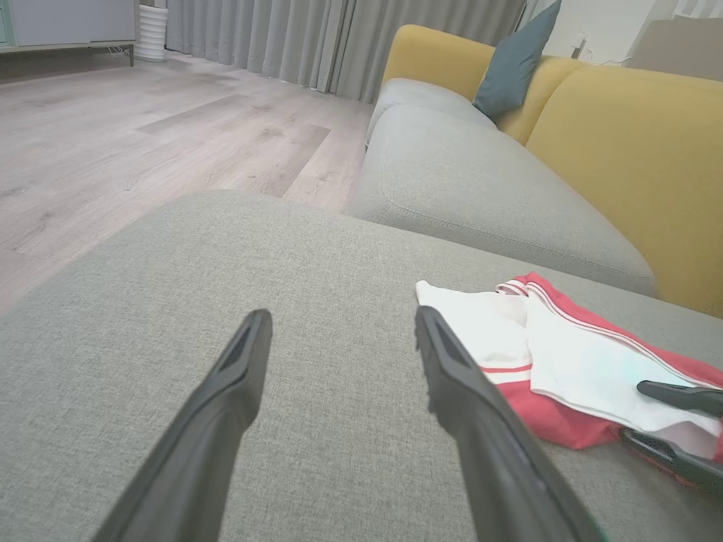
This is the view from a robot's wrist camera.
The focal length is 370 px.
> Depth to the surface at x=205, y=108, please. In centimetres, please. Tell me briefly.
From where the picture was taken, the surface at x=205, y=108 is about 202.4 cm away.
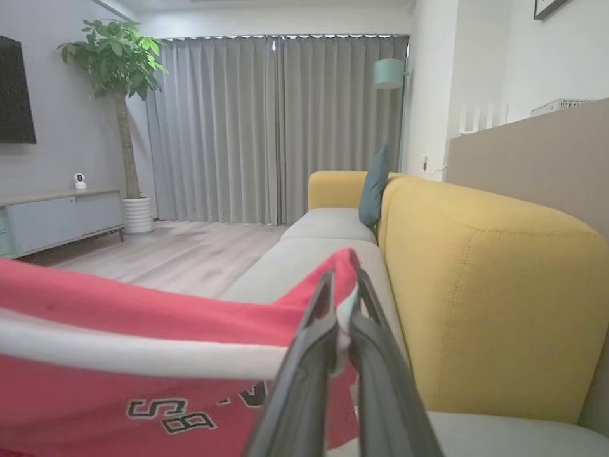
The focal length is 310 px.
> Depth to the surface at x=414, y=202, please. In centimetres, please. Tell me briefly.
From where the picture was taken, the surface at x=414, y=202 is about 100.8 cm away.
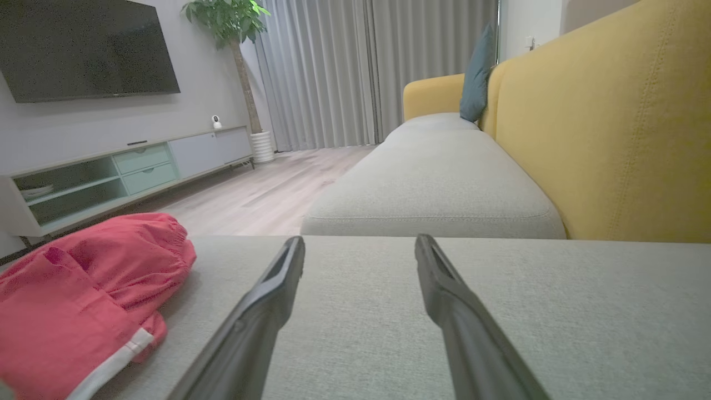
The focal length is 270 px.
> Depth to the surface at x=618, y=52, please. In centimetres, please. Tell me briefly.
From where the picture was taken, the surface at x=618, y=52 is about 38.5 cm away.
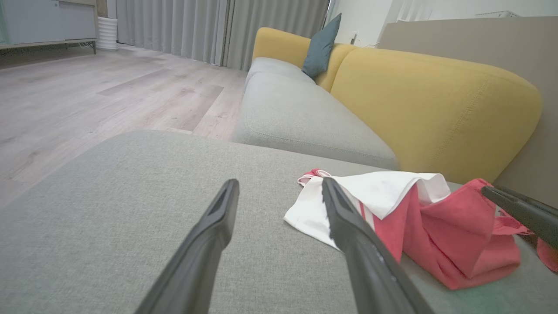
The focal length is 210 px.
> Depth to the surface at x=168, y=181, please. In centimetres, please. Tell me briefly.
From where the picture was taken, the surface at x=168, y=181 is about 29.5 cm away.
